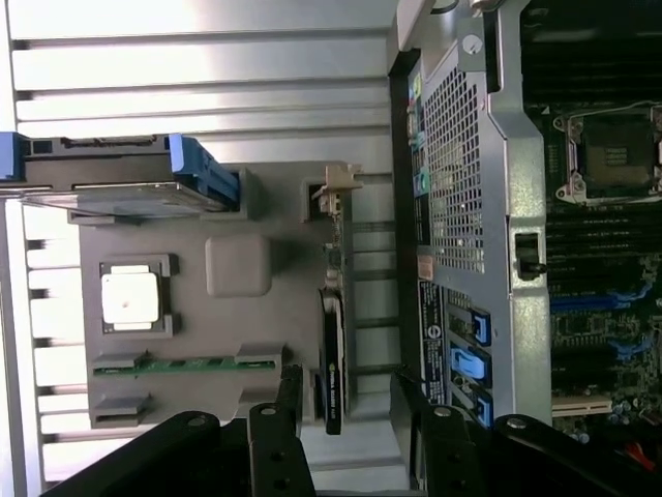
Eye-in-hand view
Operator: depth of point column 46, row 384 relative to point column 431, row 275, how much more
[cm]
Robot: 4.6 cm
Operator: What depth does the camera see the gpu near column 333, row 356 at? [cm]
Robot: 25.6 cm
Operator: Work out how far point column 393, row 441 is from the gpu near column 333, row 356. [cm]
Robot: 14.0 cm
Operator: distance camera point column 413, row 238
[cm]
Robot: 32.0 cm
